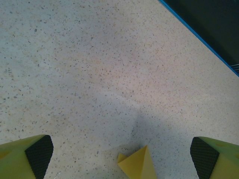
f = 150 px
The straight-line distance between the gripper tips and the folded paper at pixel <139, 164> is 21 cm.
